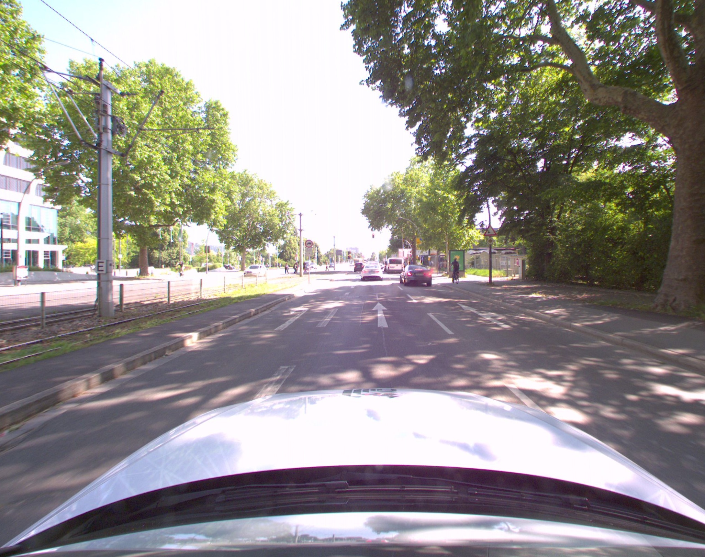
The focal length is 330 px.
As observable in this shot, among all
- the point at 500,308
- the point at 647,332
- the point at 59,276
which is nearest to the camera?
the point at 647,332

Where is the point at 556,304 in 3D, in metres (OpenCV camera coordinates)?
(6.55, 0.81, 10.46)

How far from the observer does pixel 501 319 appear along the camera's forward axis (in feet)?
28.7

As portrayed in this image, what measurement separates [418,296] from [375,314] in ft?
18.2

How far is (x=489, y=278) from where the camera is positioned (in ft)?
88.5

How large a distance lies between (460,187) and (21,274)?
29.0 metres

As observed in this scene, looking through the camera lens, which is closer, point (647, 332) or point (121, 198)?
point (647, 332)

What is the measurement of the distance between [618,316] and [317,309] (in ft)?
27.2

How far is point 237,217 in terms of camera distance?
56691mm

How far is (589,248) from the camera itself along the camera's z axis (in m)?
16.3

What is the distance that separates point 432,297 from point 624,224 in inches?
339

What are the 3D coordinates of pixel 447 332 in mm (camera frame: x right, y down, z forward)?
(2087, 1143, 7240)

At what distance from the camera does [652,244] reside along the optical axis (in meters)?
12.1

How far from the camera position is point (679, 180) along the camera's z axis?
7.48 meters

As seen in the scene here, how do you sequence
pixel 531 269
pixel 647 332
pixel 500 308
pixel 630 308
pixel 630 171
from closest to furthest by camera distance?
pixel 647 332
pixel 630 308
pixel 500 308
pixel 630 171
pixel 531 269

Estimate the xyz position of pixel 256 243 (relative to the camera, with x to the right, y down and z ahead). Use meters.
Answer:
(-17.15, -6.36, 60.22)

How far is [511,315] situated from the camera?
959 cm

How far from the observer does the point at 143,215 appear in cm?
2765

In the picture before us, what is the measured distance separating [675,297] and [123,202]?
34.5 meters

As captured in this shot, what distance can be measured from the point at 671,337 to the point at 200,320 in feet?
33.8

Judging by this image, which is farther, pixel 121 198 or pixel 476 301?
pixel 121 198

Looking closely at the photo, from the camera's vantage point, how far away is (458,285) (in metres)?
19.9

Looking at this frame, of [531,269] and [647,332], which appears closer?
[647,332]
